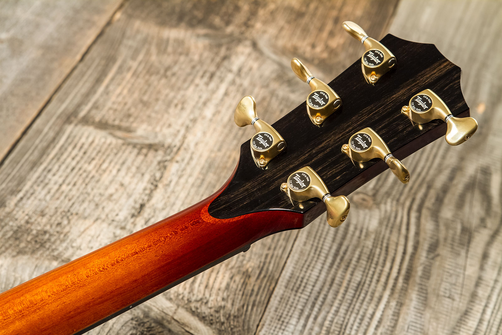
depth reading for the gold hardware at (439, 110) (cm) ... 38.8
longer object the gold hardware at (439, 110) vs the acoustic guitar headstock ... acoustic guitar headstock
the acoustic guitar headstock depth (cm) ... 41.0
